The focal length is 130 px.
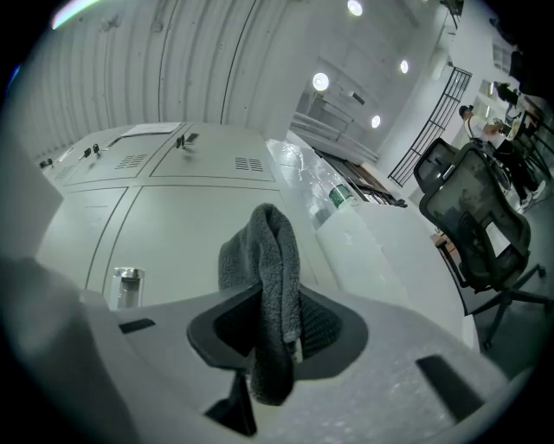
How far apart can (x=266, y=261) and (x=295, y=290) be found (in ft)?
0.104

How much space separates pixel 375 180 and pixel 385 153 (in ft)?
4.737

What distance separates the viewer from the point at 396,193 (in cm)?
359.4

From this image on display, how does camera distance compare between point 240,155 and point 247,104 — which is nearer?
point 240,155

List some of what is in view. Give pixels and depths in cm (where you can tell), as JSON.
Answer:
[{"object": "black office chair", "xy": [481, 217]}, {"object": "folded cloth", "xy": [266, 277], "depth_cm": 9.4}]

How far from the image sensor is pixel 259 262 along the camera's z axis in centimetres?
10.3

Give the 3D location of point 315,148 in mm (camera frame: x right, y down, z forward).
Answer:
(1186, -2185, 3731)

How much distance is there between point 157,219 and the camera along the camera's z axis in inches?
5.66

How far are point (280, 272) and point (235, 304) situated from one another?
0.132ft

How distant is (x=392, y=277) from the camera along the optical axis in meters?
0.132

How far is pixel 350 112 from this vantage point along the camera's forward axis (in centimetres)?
336.4

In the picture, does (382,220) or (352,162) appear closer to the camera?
(382,220)

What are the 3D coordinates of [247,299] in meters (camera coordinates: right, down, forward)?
(-0.020, 0.053, 0.077)

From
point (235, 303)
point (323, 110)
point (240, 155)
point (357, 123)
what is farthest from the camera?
point (357, 123)

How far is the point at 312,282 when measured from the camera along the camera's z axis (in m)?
0.162

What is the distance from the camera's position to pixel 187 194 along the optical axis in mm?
189

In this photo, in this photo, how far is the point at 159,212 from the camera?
152mm

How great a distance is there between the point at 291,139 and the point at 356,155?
333.1 centimetres
